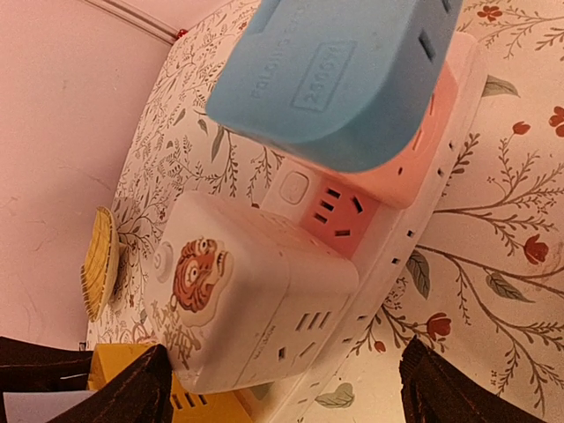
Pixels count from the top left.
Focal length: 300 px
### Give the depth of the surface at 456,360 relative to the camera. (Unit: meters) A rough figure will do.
0.10 m.

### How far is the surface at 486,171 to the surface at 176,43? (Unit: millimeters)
They're about 598 mm apart.

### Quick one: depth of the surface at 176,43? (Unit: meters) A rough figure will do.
I'd estimate 0.52 m.

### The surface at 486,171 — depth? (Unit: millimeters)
Close to 114 mm.

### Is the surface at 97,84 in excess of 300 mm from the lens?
Yes

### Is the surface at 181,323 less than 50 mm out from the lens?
No

